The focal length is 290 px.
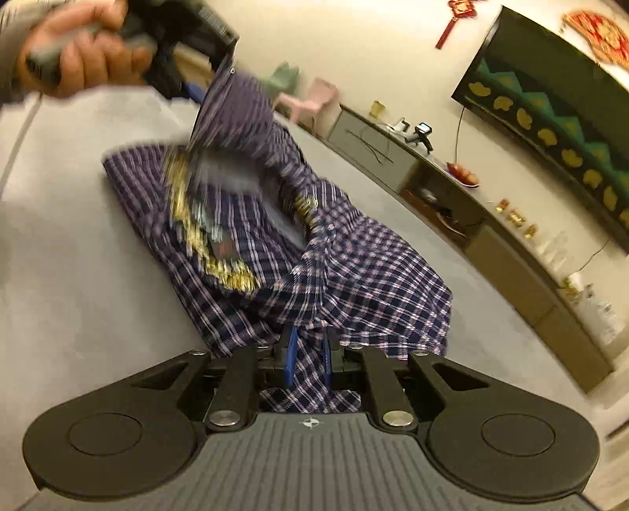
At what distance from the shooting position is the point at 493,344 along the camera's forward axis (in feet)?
1.335

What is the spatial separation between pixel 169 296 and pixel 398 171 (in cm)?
157.5

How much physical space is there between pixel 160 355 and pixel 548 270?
1.665m

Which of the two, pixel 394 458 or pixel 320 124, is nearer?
pixel 394 458

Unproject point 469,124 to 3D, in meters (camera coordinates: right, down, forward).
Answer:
(1.006, -0.869, 1.496)

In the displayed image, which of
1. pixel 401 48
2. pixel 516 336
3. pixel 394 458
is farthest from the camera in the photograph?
pixel 401 48

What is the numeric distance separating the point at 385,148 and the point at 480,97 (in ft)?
2.310

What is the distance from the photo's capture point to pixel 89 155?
0.339 metres

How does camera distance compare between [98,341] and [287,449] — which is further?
[98,341]

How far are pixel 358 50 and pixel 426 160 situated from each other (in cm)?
113.3

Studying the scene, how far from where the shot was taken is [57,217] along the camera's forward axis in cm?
24.1

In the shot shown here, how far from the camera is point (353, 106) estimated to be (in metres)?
1.981

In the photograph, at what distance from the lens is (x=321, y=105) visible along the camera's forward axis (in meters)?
2.070

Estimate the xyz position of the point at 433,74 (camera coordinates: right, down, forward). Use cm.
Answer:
(83.3, -125.1, 153.1)

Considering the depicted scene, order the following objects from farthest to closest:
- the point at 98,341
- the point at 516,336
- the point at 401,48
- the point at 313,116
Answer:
the point at 313,116
the point at 401,48
the point at 516,336
the point at 98,341

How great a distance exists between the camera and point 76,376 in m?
0.156

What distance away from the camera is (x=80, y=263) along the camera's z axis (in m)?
0.222

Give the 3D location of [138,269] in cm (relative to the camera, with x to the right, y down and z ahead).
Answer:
(-16.2, 0.6, 25.1)

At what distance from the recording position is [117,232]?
270mm

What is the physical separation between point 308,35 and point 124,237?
260.6cm

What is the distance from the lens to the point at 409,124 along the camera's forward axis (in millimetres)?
1702

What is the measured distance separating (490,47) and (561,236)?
119.9 cm
